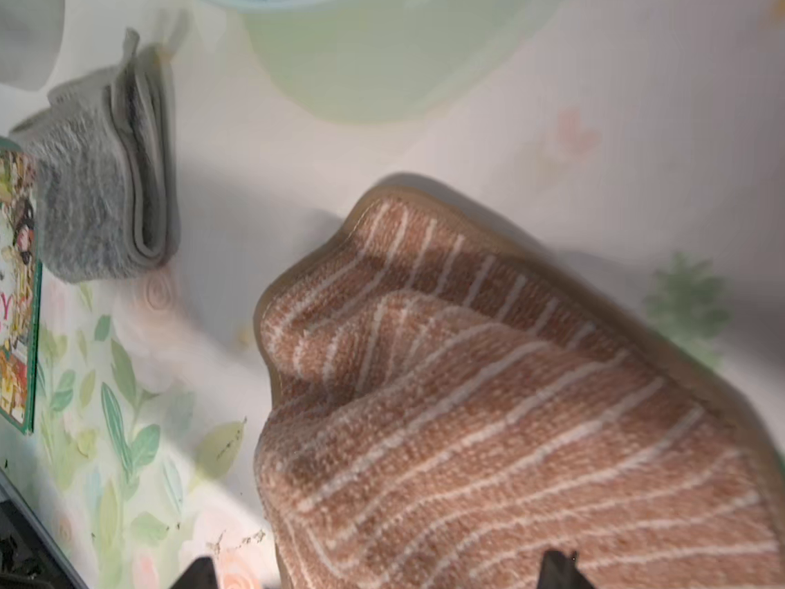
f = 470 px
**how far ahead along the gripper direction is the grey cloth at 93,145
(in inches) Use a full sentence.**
The approach depth from the fingertips to the grey cloth at 93,145 is about 9 inches.

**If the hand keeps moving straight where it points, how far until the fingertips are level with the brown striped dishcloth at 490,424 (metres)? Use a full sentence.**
The gripper's remaining advance to be level with the brown striped dishcloth at 490,424 is 0.04 metres.

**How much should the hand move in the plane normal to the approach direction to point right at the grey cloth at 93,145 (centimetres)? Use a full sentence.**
The alignment correction needed for the grey cloth at 93,145 in the gripper frame is 17 centimetres left and 4 centimetres up.

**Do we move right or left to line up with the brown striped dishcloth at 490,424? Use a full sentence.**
The side of the gripper that the brown striped dishcloth at 490,424 is on is the right.

